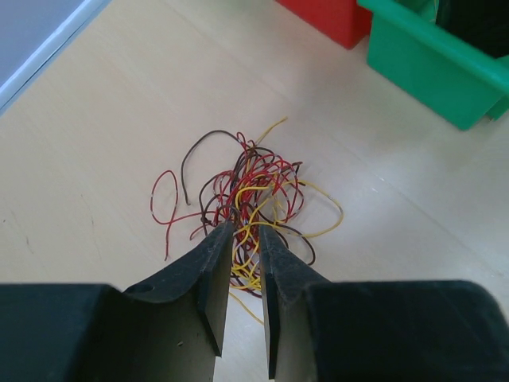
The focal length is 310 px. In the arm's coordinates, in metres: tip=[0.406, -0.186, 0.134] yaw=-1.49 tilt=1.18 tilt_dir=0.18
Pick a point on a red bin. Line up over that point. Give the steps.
Red bin: at (339, 19)
Going straight down, the gripper lands at: (285, 251)
Offset right in the image ≈ 0.059 m
Offset up in the image ≈ 0.187 m
Image right, in the arm's axes = (cos(yaw), sin(yaw)) = (cos(-1.49), sin(-1.49)) = (0.081, -0.997)
Image up, in the arm's axes = (-sin(yaw), cos(yaw)) = (0.997, 0.081)
Move = offset right × image right + offset up × image up = 0.059 × (0.081, -0.997) + 0.187 × (0.997, 0.081) = (0.191, -0.044) m
New position = tip + move = (0.406, -0.186) + (0.191, -0.044) = (0.597, -0.230) m
Distance to move = √(0.191² + (-0.044)²) = 0.196 m
Already lined up (within 0.02 m)? 0.196 ≥ 0.02, so no
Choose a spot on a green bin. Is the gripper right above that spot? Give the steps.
Green bin: at (456, 79)
Going straight down, the gripper lands at: (285, 251)
Offset right in the image ≈ 0.131 m
Offset up in the image ≈ 0.108 m
Image right, in the arm's axes = (cos(yaw), sin(yaw)) = (cos(-1.49), sin(-1.49)) = (0.081, -0.997)
Image up, in the arm's axes = (-sin(yaw), cos(yaw)) = (0.997, 0.081)
Move = offset right × image right + offset up × image up = 0.131 × (0.081, -0.997) + 0.108 × (0.997, 0.081) = (0.118, -0.122) m
New position = tip + move = (0.406, -0.186) + (0.118, -0.122) = (0.524, -0.308) m
Distance to move = √(0.118² + (-0.122)²) = 0.170 m
Lined up (within 0.02 m)? 0.170 ≥ 0.02, so no
